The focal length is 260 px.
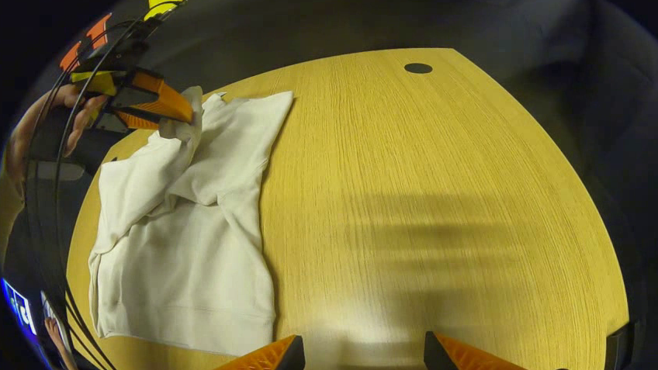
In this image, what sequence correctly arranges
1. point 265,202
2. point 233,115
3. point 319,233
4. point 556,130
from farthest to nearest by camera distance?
point 556,130, point 233,115, point 265,202, point 319,233

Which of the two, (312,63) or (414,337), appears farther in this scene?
(312,63)

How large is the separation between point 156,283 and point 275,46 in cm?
58.2

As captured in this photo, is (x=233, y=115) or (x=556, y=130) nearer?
(x=233, y=115)

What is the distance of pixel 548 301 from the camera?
135 millimetres

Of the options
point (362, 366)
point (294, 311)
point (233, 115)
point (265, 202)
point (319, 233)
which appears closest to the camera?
point (362, 366)

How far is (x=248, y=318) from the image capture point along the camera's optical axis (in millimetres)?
198

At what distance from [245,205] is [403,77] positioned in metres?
0.37

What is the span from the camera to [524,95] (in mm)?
487

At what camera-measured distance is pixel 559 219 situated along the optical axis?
6.99 inches

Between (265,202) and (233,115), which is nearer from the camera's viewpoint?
(265,202)

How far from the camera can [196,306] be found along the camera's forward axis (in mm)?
213

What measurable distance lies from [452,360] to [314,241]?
0.592 ft

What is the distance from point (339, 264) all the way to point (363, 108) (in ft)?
0.88

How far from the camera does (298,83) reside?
480mm

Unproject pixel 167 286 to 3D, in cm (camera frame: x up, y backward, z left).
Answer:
(-12.5, -23.3, 20.5)

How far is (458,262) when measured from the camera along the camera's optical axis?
0.19m

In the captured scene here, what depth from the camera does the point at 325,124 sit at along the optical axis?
1.179ft

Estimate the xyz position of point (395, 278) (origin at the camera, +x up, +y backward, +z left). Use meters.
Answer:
(-0.093, -0.199, -0.058)

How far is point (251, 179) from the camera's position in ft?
0.97

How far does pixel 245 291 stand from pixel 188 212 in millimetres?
160

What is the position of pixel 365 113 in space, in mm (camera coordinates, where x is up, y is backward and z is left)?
(122, -356, -50)

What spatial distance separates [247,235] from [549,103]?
2.676 ft
